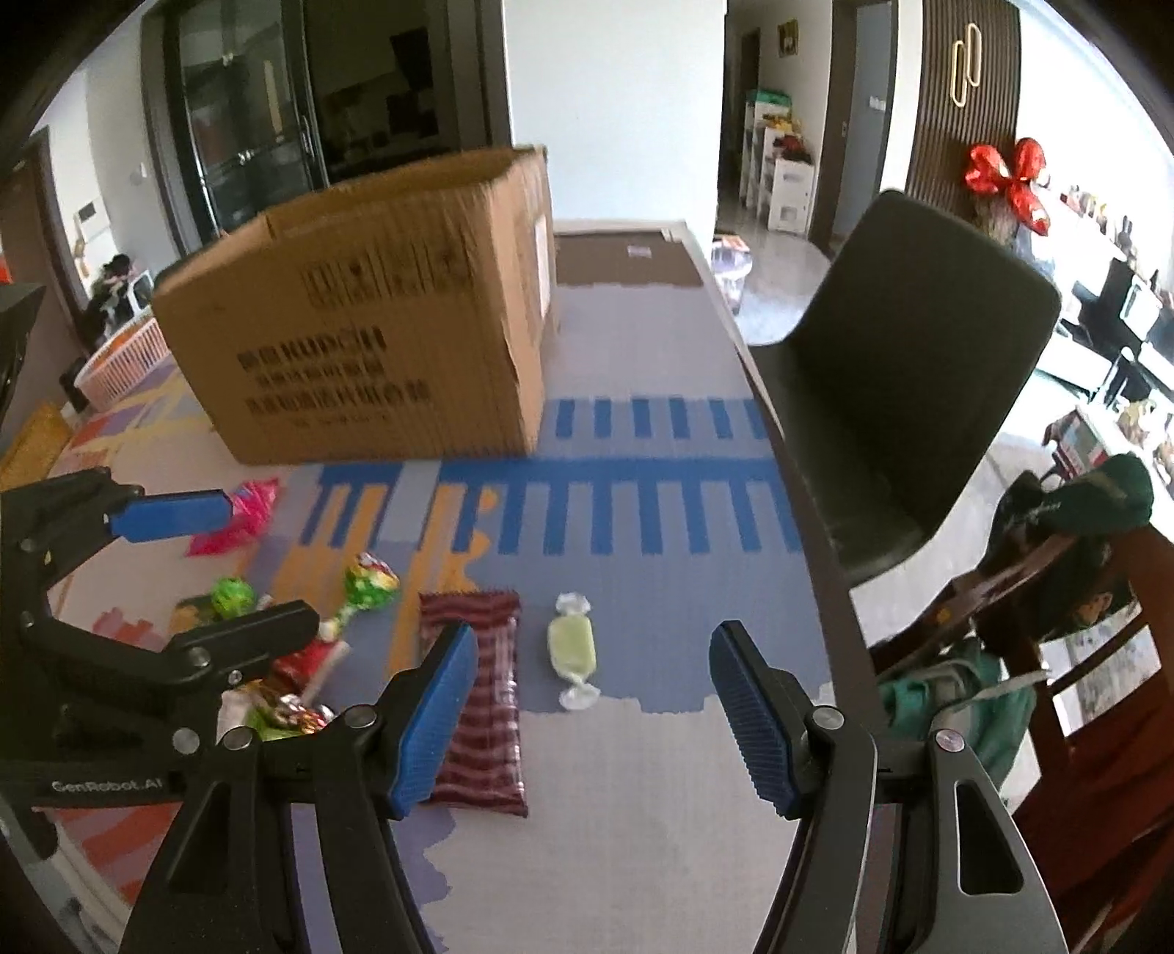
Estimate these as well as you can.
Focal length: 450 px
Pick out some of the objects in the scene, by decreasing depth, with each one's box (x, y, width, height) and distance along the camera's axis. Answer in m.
1. white storage shelf: [763, 158, 51, 77]; 2.505 m
2. white storage shelf: [754, 127, 34, 92]; 2.405 m
3. black chair: [751, 192, 309, 394]; 0.446 m
4. green wrapped candy: [344, 552, 56, 59]; 0.180 m
5. yellow wrapped candy: [547, 593, 54, 117]; 0.175 m
6. brown cardboard box: [153, 149, 401, 316]; 0.173 m
7. dark red striped packet: [420, 591, 108, 226]; 0.144 m

